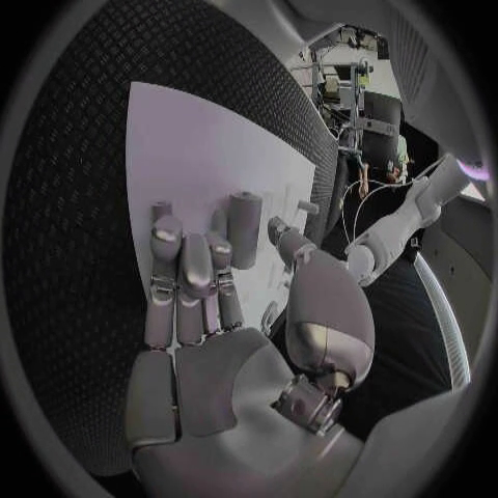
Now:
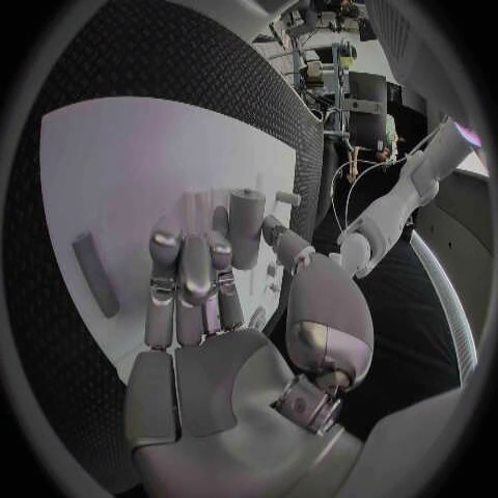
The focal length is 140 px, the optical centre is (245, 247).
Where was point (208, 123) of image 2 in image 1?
[257, 137]
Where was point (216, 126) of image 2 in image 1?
[262, 139]
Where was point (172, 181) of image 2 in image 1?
[230, 177]
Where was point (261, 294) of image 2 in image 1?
[276, 288]
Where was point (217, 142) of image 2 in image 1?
[261, 153]
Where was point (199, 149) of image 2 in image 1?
[250, 156]
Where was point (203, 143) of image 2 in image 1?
[253, 152]
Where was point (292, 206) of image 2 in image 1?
[308, 214]
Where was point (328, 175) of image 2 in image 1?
[339, 189]
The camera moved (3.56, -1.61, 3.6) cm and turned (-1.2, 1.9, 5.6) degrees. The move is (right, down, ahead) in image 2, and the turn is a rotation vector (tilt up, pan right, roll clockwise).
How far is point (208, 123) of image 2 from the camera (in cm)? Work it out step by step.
In image 1: (257, 137)
Lens distortion: too large to triangulate
Estimated depth: about 11.5 cm
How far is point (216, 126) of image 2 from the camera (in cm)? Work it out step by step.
In image 1: (262, 139)
Lens distortion: too large to triangulate
Estimated depth: about 12.2 cm
